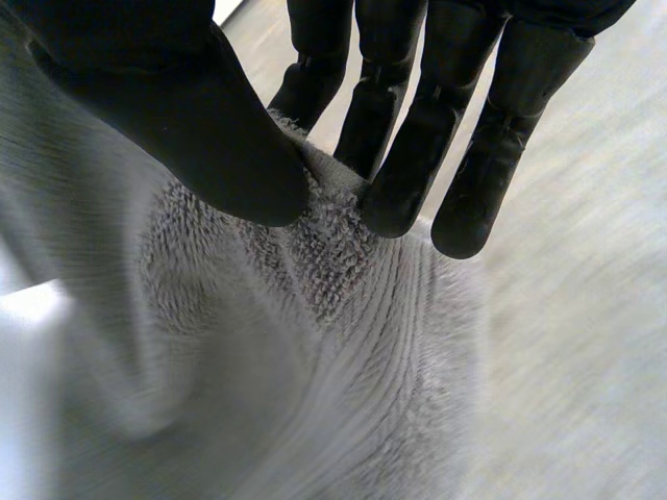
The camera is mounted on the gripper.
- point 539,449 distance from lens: 47.8 cm
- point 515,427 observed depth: 49.2 cm
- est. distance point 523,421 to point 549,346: 9.7 cm
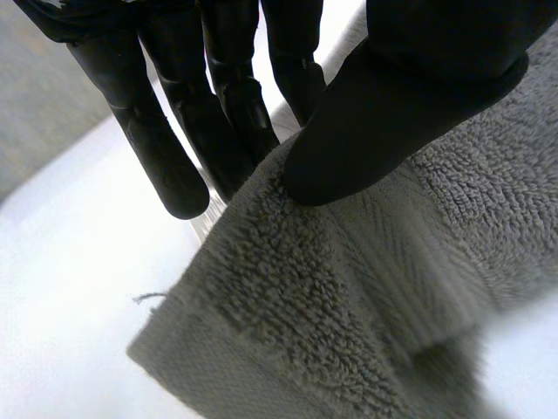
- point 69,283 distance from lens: 34.6 cm
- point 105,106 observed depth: 61.1 cm
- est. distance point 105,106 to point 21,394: 48.6 cm
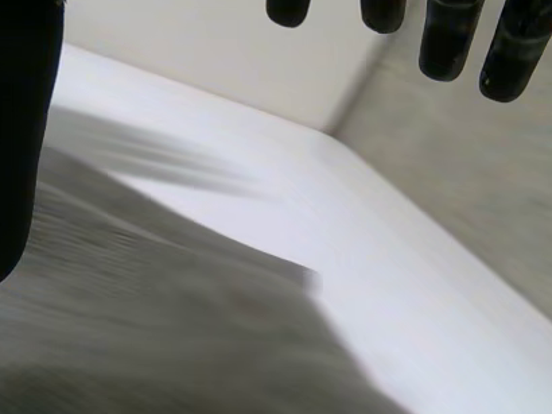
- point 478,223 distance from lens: 68.9 cm
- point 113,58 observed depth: 64.0 cm
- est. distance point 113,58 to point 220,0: 15.0 cm
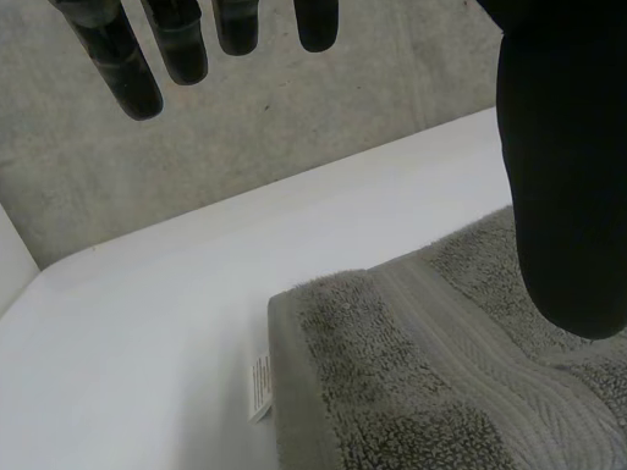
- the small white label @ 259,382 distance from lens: 28.2 cm
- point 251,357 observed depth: 31.0 cm
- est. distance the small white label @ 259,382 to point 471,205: 24.5 cm
